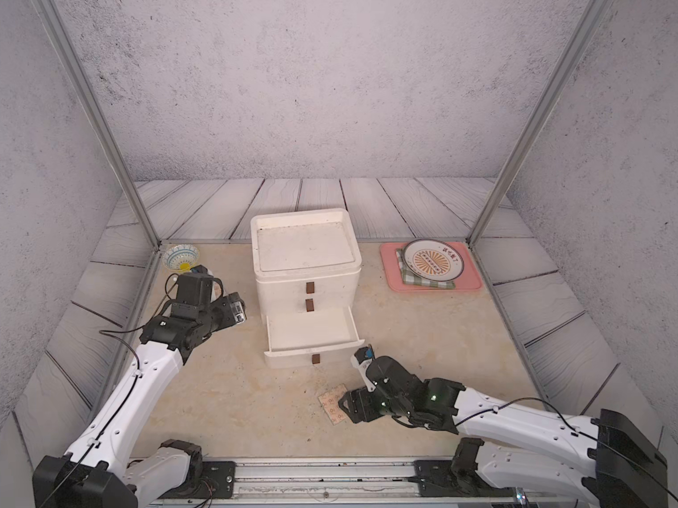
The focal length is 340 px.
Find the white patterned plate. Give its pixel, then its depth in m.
(430, 259), 1.160 m
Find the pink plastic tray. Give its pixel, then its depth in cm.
(391, 273), 113.2 cm
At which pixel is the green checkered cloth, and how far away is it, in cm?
(408, 276), 110.5 cm
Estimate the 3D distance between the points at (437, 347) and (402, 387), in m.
0.414
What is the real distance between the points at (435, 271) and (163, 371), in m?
0.920
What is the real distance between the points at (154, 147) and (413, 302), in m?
0.927
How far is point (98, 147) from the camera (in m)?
0.951
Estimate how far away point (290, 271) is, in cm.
83.2
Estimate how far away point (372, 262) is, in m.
1.182
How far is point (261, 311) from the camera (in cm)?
95.0
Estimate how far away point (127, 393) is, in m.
0.460
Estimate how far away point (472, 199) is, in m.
1.144
